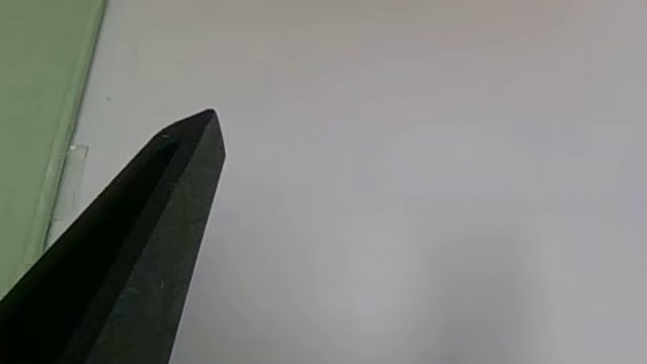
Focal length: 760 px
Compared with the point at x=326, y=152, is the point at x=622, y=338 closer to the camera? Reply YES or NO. YES
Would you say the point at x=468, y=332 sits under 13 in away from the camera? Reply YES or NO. YES
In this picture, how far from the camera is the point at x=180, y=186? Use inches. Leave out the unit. 4.3
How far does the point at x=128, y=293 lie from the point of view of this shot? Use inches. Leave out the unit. 3.6
